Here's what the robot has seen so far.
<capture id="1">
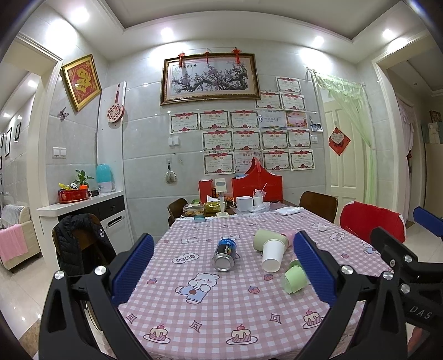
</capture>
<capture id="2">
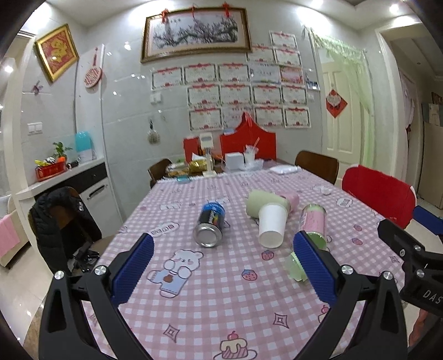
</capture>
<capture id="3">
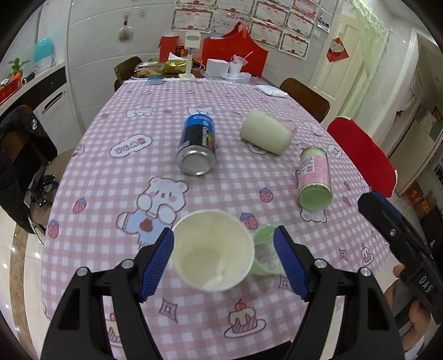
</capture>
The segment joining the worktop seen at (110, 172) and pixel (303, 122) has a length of 0.640 meters.
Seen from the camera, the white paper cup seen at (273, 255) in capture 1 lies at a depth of 0.429 meters.
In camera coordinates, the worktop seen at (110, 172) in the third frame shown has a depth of 0.260 meters.
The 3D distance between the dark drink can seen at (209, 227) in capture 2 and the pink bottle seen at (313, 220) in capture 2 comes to 0.216 meters.
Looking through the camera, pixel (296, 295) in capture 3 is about 0.188 meters away.
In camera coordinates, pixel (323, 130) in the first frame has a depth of 1.534 meters.
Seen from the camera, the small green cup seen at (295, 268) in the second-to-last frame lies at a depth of 0.272 meters.
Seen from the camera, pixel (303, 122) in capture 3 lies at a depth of 0.574 meters.
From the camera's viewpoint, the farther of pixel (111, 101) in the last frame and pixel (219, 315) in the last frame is pixel (111, 101) in the last frame.
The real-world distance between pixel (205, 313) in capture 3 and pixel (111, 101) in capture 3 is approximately 0.617 meters.
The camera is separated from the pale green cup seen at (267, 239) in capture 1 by 0.526 meters.
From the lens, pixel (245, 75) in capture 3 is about 0.706 meters away.
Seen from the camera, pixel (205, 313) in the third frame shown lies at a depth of 0.160 meters.
